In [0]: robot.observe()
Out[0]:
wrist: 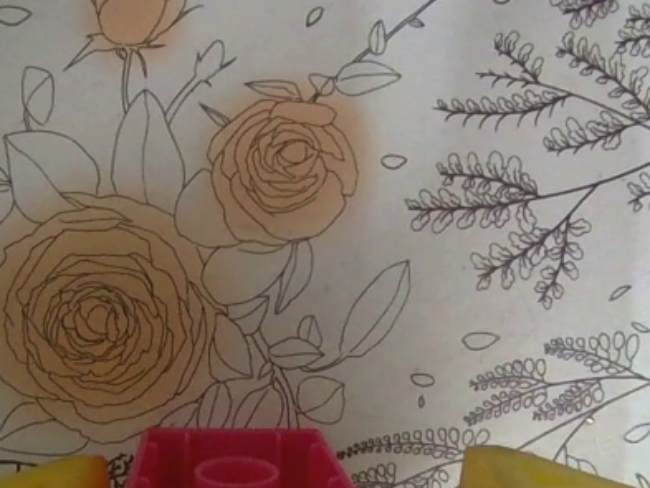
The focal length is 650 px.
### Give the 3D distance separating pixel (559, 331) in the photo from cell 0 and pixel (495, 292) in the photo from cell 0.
about 1.5cm

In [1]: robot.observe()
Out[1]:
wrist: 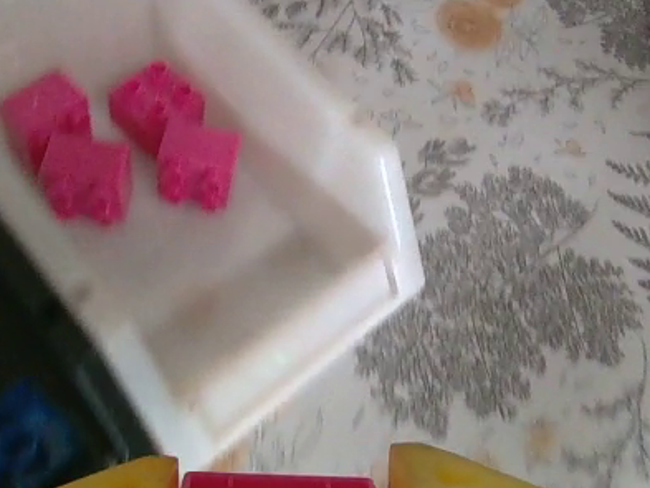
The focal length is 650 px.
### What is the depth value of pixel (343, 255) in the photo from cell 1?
about 27.8cm

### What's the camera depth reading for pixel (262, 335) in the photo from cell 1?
about 22.1cm

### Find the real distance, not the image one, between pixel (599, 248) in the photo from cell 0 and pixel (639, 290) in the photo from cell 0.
about 1.1cm

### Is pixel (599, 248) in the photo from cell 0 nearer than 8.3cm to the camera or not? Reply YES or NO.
NO

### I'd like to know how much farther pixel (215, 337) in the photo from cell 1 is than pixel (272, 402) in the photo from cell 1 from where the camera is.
about 3.7cm

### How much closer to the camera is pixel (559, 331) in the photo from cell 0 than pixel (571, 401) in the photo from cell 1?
16.0cm

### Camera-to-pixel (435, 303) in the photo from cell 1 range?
about 29.3cm

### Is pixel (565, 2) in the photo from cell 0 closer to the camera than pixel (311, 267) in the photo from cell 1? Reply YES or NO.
YES

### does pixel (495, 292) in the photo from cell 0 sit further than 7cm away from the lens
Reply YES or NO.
YES

